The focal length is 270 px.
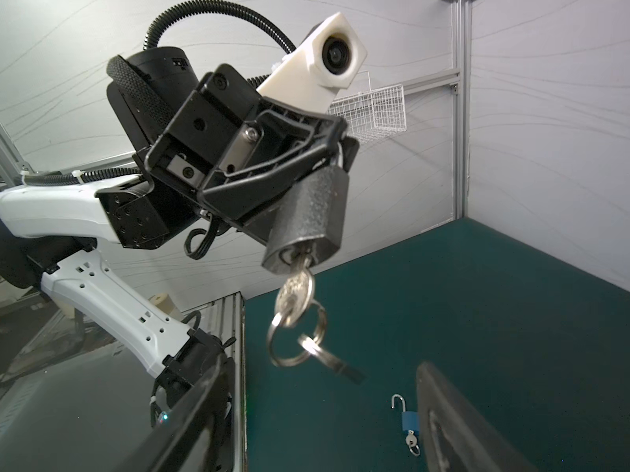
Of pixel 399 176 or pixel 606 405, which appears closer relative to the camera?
pixel 606 405

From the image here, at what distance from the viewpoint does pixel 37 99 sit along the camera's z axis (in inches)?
20.20

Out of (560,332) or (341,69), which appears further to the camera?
(560,332)

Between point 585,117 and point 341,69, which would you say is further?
point 585,117

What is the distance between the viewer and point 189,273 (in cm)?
71.3

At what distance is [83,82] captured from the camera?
0.519m

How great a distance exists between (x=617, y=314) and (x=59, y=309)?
143.7cm

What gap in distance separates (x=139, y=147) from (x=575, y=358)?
2.069ft

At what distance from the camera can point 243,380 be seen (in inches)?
20.30

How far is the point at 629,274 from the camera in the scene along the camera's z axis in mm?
479

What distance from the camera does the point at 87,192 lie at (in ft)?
0.843

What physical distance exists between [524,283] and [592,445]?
29.5 cm

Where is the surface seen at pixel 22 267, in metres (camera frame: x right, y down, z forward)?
(-0.366, 0.036, 0.346)

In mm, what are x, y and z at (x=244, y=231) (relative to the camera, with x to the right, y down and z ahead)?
(-39, -3, 150)

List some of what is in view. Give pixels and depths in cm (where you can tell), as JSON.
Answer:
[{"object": "padlock", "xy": [309, 216], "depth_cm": 7.9}, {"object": "key", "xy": [296, 292], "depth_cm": 8.2}, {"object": "ring", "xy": [290, 343]}]

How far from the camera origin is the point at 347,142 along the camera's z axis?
0.331 feet

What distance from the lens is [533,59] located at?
51.9 cm

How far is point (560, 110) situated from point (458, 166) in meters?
0.285
